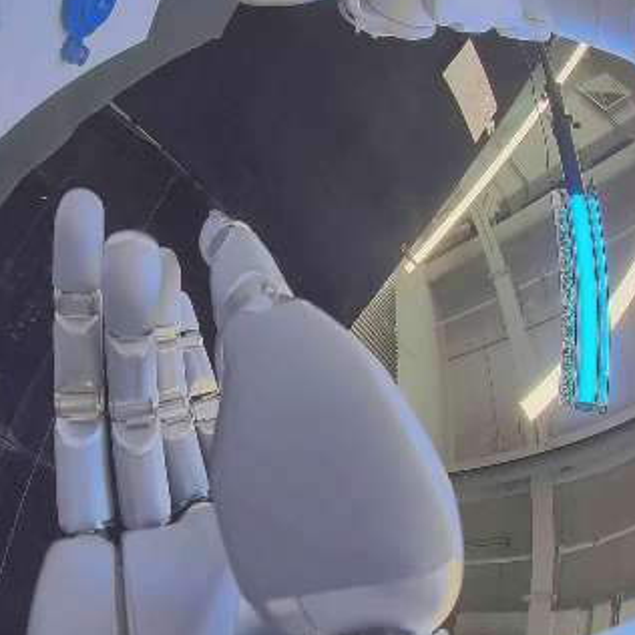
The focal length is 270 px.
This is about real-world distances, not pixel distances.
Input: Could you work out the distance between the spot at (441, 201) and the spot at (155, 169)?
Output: 1153 millimeters
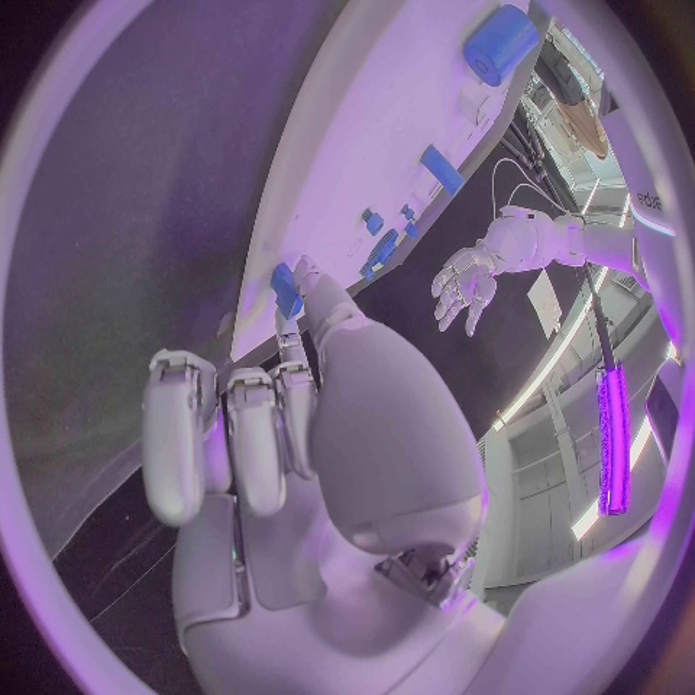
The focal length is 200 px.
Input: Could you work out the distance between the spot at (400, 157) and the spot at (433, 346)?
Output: 1025 millimeters
